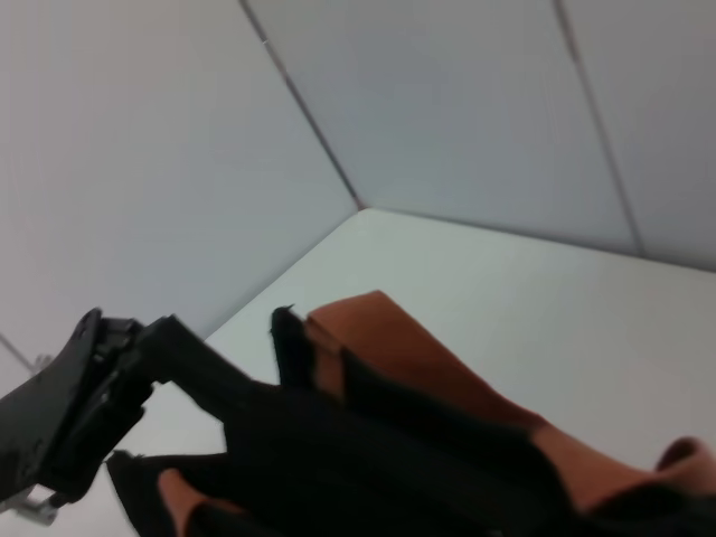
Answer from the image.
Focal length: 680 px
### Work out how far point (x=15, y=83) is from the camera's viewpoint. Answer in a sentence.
In this image, the depth of point (x=15, y=83) is roughly 0.650 m.

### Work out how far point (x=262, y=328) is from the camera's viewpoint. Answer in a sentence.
In this image, the depth of point (x=262, y=328) is roughly 0.730 m.

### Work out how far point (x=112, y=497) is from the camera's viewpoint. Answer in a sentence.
In this image, the depth of point (x=112, y=497) is roughly 0.626 m.

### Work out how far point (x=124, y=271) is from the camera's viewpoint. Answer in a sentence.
In this image, the depth of point (x=124, y=271) is roughly 0.745 m.

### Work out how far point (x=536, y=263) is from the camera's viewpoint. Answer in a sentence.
In this image, the depth of point (x=536, y=263) is roughly 0.582 m.

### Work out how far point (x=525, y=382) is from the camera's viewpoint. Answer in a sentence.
In this image, the depth of point (x=525, y=382) is roughly 0.477 m.

